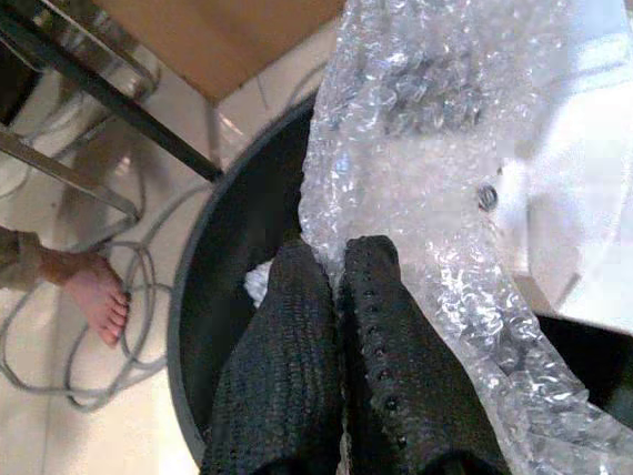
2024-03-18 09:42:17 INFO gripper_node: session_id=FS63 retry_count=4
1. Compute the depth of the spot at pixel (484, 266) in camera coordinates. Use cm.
around 13.3 cm
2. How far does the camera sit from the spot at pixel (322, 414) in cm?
around 5.8 cm
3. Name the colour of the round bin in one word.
Black
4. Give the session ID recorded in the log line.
FS63
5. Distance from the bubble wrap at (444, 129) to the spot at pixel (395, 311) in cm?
around 9.0 cm
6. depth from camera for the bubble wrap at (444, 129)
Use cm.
around 14.2 cm
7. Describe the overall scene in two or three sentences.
Two dark, textured gripper fingers reach down over a round black bin holding clear bubble wrap and some white material. To the left, a bare foot stands on a pale floor near loops of grey cable and metal legs of some furniture.
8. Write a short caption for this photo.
Gripper reaching into a bin of bubble wrap
